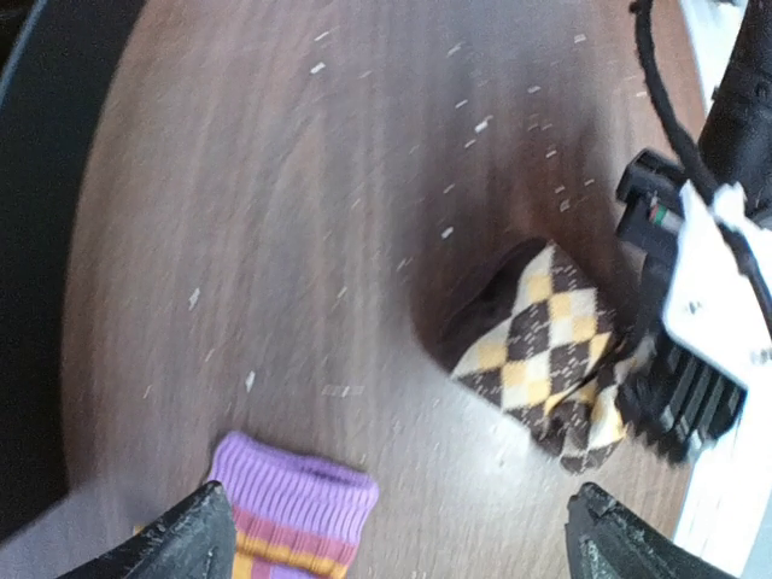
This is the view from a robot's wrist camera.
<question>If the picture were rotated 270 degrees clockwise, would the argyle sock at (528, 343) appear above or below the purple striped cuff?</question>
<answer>above</answer>
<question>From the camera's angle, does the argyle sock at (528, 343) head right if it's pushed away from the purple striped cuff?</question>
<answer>yes</answer>
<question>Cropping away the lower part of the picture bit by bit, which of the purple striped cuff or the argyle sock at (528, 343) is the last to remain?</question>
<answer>the argyle sock</answer>
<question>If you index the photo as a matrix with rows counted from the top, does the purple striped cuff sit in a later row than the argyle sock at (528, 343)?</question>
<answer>yes</answer>
